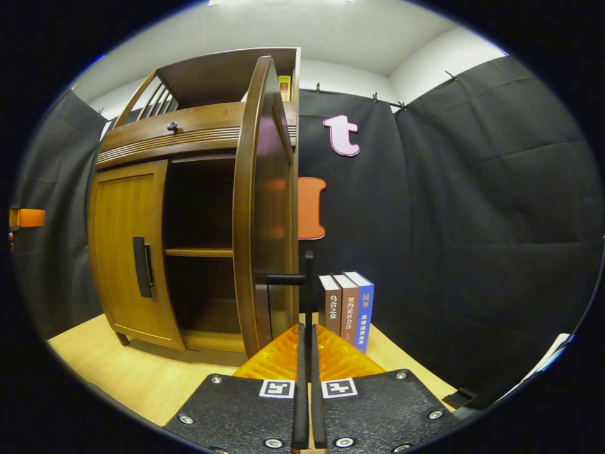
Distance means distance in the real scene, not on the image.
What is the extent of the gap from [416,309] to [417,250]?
375 mm

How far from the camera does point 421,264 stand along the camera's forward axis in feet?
3.039

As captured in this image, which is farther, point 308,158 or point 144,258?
point 308,158

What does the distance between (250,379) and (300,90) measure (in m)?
1.390

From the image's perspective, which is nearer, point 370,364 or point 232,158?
point 370,364

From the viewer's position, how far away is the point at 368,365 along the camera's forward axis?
7.5cm

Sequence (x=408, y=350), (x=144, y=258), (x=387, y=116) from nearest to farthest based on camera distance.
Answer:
(x=144, y=258)
(x=408, y=350)
(x=387, y=116)

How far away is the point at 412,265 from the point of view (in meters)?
0.983

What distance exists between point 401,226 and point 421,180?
12.52 inches

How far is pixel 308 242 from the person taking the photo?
0.946m

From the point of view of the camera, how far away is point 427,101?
808 mm

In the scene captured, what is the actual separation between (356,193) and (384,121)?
61.8 cm

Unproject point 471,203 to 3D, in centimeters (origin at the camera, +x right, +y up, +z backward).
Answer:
(72.6, 12.2, -64.1)

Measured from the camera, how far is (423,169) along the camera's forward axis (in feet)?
3.055

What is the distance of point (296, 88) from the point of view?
1.450ft

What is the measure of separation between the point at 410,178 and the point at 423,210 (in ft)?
0.773

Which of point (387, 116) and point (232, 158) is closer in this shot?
point (232, 158)

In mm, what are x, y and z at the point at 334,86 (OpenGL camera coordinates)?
(268, 1314, -1261)

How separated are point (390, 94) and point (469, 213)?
4.980ft

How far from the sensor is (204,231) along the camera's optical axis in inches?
28.86

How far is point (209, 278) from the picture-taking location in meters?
0.757

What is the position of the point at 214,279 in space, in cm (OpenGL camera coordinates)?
(-36.8, -24.8, -76.1)

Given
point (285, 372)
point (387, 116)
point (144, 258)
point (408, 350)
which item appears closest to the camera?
point (285, 372)
